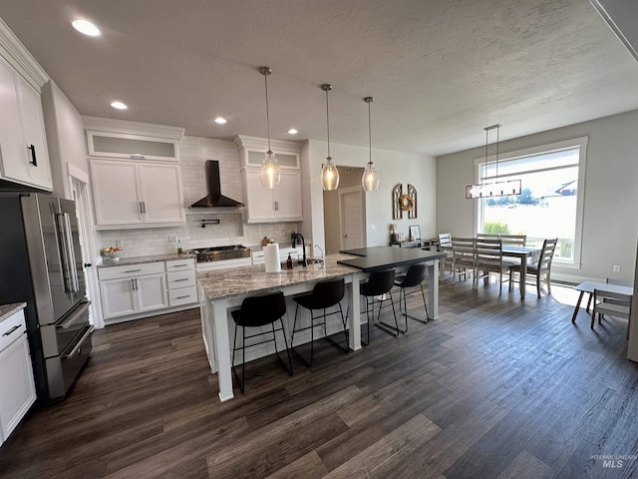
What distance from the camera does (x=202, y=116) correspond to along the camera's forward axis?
3656mm

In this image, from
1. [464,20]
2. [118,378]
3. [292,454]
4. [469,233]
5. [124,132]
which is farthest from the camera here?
[469,233]

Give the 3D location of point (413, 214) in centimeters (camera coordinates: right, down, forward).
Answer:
(238, -64, 666)

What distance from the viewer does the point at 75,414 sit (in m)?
2.01

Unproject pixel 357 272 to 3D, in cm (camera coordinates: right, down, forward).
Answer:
(40, 34, 272)

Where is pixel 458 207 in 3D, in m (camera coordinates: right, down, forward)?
(3.48, -0.81, 6.59)

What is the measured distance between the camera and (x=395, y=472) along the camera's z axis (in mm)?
1481

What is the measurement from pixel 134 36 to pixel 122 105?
1563 mm

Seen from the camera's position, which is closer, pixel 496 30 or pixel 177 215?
pixel 496 30

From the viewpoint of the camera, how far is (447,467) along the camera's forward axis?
1.50 meters

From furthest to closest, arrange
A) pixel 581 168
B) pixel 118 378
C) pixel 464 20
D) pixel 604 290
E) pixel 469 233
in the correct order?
pixel 469 233, pixel 581 168, pixel 604 290, pixel 118 378, pixel 464 20

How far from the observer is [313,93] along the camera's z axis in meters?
3.09

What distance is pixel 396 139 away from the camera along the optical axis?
514cm

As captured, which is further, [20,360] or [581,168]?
[581,168]

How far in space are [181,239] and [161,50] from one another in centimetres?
299

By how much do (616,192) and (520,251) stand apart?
1.88 m

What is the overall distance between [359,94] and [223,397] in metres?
3.42

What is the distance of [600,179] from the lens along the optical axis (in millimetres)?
4477

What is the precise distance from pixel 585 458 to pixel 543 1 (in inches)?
116

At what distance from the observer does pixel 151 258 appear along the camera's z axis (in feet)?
12.9

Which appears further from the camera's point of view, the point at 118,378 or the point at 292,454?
the point at 118,378

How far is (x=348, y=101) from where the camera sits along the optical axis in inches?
132

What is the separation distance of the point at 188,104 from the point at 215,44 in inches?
52.6
